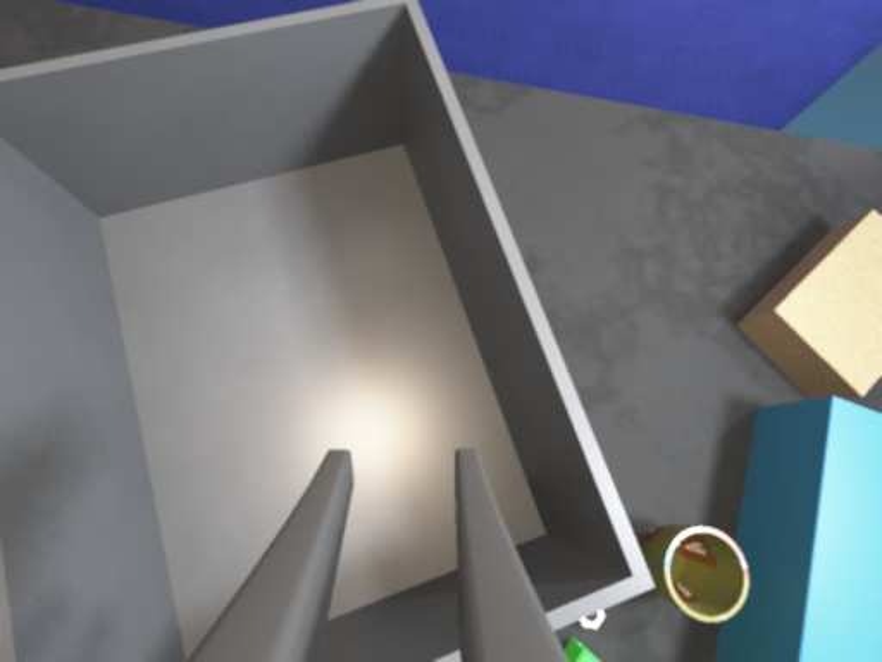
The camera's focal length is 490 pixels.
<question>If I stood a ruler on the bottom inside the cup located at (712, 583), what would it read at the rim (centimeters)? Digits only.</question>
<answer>5.1</answer>
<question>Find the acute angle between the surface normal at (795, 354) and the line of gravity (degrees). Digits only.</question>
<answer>90</answer>
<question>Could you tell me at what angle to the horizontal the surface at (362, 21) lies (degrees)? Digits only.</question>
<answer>89</answer>
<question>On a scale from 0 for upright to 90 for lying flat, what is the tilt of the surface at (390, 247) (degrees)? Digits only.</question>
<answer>90</answer>
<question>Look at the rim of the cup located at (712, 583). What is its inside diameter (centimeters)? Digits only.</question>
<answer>4.7</answer>
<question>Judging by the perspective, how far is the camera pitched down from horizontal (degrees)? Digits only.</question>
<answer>74</answer>
